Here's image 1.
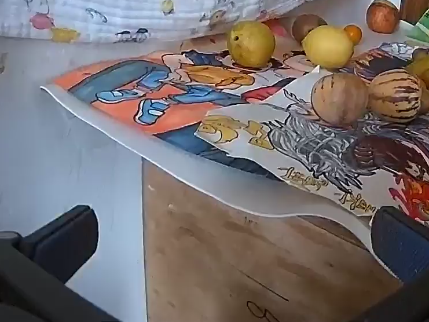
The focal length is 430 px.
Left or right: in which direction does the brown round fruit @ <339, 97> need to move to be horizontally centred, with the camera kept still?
Left

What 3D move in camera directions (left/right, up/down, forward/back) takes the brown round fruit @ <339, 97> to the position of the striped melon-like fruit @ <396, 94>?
Right 5.8 centimetres, up 0.3 centimetres, forward 1.8 centimetres

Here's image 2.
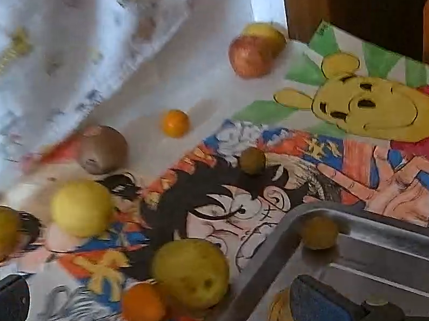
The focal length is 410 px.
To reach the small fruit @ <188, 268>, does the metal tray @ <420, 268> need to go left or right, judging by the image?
Left

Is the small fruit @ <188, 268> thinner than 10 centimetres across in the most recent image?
Yes

